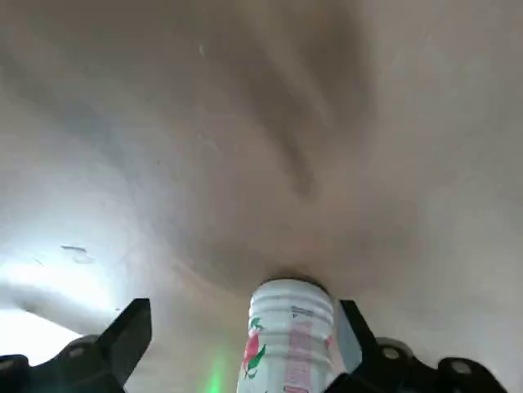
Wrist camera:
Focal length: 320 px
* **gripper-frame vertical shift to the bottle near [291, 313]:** down by 3.6 centimetres
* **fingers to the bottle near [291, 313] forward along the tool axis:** 6.2 centimetres
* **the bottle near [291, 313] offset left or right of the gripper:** right by 2.7 centimetres
